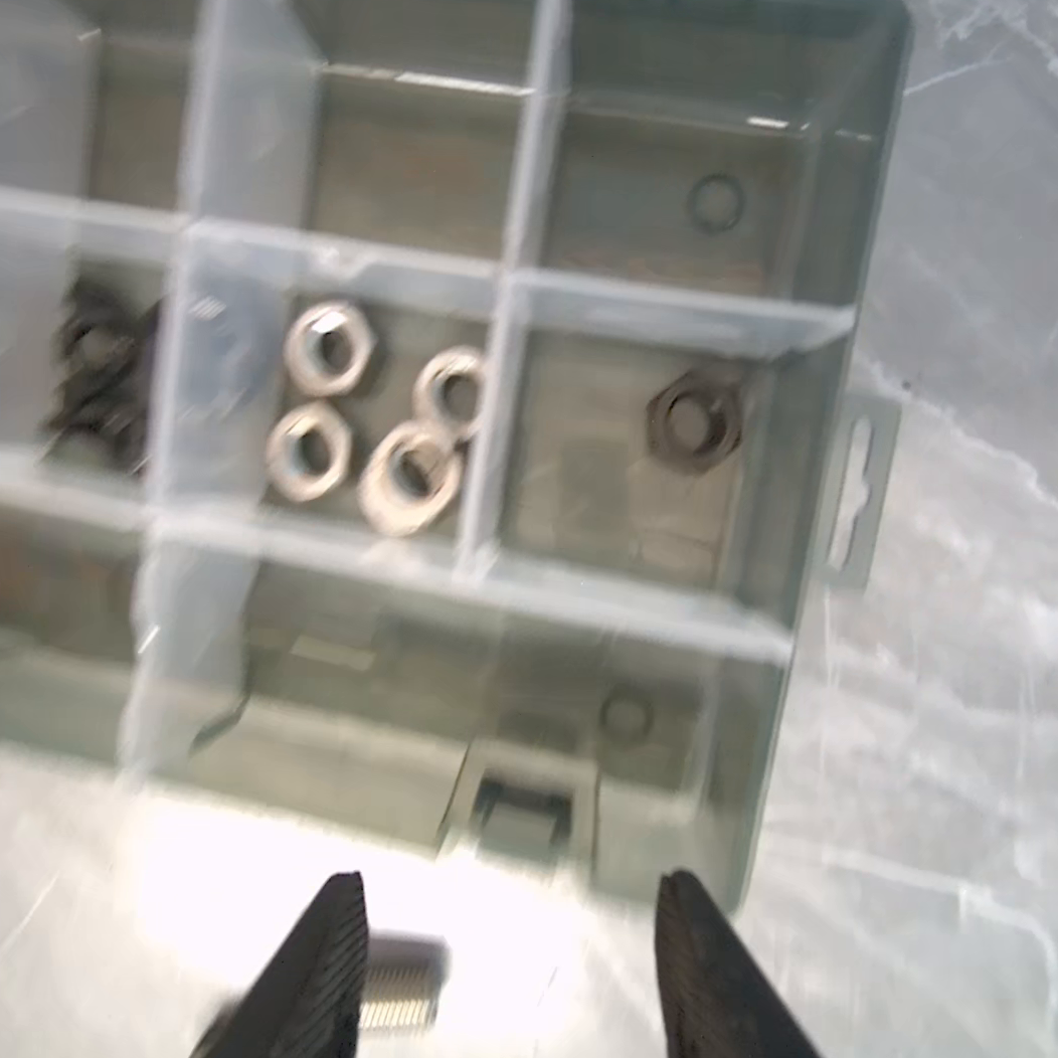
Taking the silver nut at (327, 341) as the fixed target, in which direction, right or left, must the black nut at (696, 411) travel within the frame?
left
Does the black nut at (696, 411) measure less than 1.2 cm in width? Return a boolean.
False
